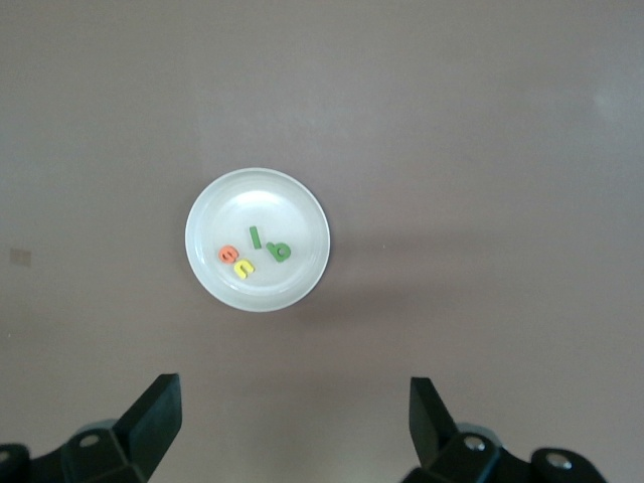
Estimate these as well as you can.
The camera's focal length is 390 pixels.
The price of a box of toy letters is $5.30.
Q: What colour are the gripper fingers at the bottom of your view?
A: The gripper fingers are black.
Q: How far off is the spot at pixel x=433, y=263 from the spot at pixel x=320, y=266 in cm? No need to be exact. Reply in plain English.
A: Around 16cm, point to point.
Q: When you look at this picture and think about how far things are from the camera, which would you say is nearer, the spot at pixel x=257, y=436 or the spot at pixel x=134, y=20? Reply in plain English.
A: The spot at pixel x=134, y=20 is nearer the lens.
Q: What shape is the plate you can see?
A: The plate is round.
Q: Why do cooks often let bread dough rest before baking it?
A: Resting gives the yeast time to make gas, so the dough rises and the bread turns out lighter.
Q: what is distance of the spot at pixel x=433, y=263 to the camera
Answer in cm. No need to be exact. Reply in plain English.
A: It's about 56cm away.
Q: Could you estimate how far the beige plate @ x=293, y=216 is from the camera in cm? No need to be exact. Reply in plain English.
A: It's roughly 55cm from the lens.
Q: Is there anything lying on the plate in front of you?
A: Yes, there is.
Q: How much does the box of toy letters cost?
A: The box of toy letters costs $5.30.
